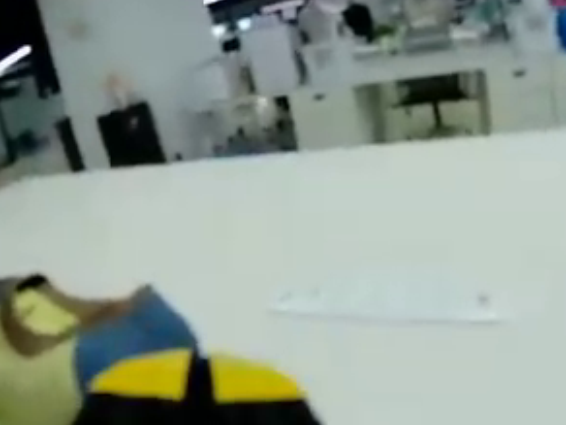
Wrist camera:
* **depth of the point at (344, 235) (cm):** 60.9
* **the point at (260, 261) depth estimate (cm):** 59.4
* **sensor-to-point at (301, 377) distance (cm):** 36.7
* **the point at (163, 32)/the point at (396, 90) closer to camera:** point at (163, 32)
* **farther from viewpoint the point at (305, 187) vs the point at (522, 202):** point at (305, 187)
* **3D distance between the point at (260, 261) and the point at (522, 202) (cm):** 41.8
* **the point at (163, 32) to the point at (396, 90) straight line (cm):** 188.7
